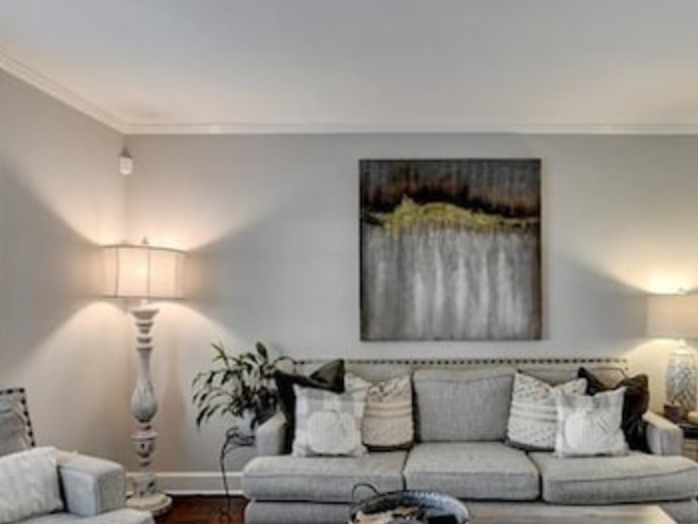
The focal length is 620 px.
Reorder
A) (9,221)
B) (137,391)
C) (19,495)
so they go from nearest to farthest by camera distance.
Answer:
(19,495), (9,221), (137,391)

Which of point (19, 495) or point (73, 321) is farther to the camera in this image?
point (73, 321)

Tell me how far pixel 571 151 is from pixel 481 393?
5.81 feet

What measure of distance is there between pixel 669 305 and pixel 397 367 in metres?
1.77

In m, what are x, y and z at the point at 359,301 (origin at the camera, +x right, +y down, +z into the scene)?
(0.08, 0.27, 4.25)

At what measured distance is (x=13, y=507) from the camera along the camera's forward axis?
243 centimetres

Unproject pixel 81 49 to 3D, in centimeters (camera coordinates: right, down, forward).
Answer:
(-126, -100, 314)

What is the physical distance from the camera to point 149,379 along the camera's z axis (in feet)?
13.2

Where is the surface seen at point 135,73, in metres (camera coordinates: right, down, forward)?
(-1.11, -0.98, 3.44)

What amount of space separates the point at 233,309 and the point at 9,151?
1.60 metres

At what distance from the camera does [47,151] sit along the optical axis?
3.63 metres

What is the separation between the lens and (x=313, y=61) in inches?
125

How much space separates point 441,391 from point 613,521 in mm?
1584

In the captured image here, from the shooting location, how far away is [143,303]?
431 centimetres

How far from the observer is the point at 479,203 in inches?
165

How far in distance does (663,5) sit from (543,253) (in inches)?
77.6

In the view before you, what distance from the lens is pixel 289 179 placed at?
4348 mm

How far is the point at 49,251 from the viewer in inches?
141

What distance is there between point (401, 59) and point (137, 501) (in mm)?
3029

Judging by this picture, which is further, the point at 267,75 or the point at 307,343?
the point at 307,343

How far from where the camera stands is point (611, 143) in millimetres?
4173

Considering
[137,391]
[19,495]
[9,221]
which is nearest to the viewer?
[19,495]

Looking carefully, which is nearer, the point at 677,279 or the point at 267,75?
the point at 267,75
